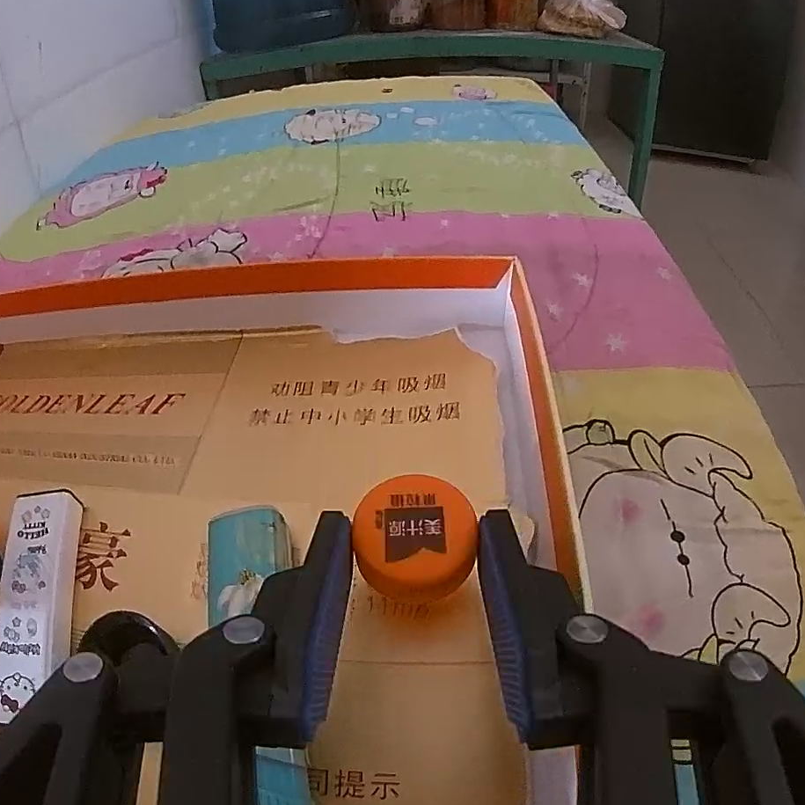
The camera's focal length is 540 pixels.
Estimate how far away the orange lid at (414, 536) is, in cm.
12.8
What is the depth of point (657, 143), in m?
1.681
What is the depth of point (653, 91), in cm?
79.3
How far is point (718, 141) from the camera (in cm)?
164.6
